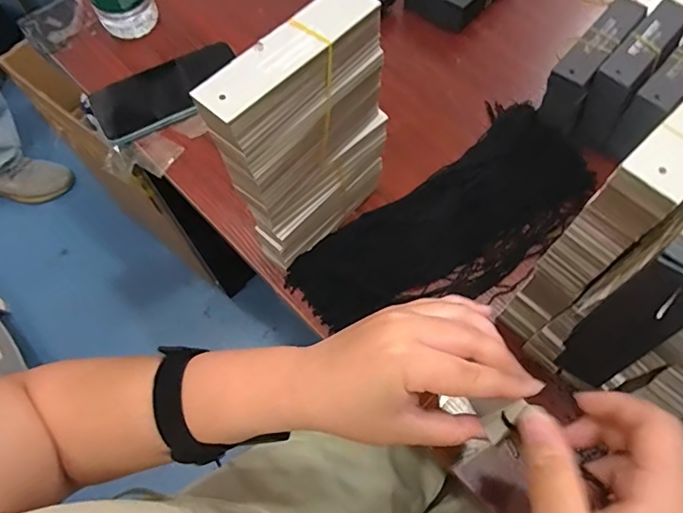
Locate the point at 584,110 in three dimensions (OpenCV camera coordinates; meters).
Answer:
(0.232, -0.137, 0.479)

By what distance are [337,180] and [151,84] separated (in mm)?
368

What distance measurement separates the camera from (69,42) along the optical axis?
0.602 meters

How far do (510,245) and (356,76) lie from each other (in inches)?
8.67

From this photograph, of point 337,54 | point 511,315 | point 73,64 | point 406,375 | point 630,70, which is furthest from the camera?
point 73,64

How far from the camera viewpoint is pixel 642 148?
24.9 centimetres

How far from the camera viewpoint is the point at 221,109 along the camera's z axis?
28.4cm

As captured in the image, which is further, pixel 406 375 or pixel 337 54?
pixel 337 54

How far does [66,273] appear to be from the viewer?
1346 mm

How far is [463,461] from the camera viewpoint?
38.1 cm

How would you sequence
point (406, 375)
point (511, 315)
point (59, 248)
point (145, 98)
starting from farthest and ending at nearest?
point (59, 248), point (145, 98), point (511, 315), point (406, 375)

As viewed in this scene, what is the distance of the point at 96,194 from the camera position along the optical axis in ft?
4.426

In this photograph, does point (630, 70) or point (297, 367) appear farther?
point (630, 70)

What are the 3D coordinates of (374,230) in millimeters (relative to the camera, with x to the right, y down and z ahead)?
(30, -22, 455)

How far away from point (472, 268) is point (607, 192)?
19.3cm

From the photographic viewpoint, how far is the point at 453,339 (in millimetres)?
270

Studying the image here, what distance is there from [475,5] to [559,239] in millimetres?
380

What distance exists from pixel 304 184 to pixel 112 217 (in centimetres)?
109.8

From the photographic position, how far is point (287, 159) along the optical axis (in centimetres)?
33.9

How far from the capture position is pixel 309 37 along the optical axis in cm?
30.5

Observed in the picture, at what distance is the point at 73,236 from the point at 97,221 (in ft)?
0.290

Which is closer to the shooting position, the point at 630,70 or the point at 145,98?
the point at 630,70

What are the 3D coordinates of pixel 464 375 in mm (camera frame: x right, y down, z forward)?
(65, 63, 258)
